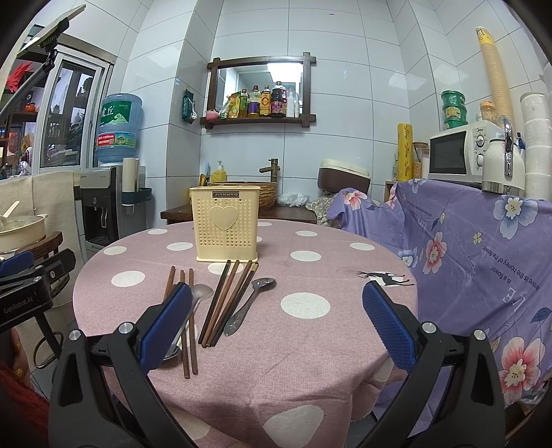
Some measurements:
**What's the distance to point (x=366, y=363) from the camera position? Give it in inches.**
7in

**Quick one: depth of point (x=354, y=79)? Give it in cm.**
116cm

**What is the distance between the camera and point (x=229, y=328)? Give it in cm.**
23cm

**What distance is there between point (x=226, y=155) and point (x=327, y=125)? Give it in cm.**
71cm

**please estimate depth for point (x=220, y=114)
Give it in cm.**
123cm

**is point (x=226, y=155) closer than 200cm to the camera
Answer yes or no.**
yes

